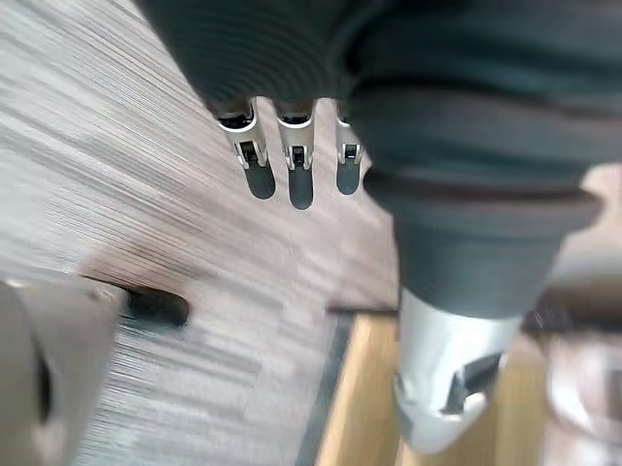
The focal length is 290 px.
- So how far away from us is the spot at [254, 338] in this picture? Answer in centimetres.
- Approximately 58.4 cm.
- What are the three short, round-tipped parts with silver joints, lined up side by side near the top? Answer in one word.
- Fingers
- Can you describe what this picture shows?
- A close-up view of a robotic hand with dark ribbed parts and metal-jointed digits, above a streaky grey surface with a blurry yellowish-tan object below.
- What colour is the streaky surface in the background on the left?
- It is grey.
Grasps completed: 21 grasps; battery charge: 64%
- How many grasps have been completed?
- 21 grasps
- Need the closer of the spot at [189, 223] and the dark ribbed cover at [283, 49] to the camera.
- The dark ribbed cover at [283, 49] is nearer the lens.
